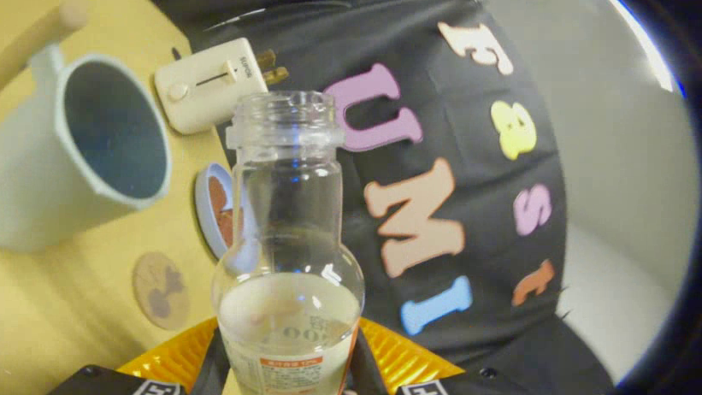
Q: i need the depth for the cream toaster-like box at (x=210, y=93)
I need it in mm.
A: 352
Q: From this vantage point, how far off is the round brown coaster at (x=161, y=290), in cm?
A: 19.1
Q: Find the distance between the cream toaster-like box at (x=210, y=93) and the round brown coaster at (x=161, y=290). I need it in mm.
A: 321
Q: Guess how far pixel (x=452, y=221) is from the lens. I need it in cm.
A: 95.8
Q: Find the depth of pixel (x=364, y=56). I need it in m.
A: 0.913
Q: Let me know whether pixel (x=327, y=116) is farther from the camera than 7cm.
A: yes
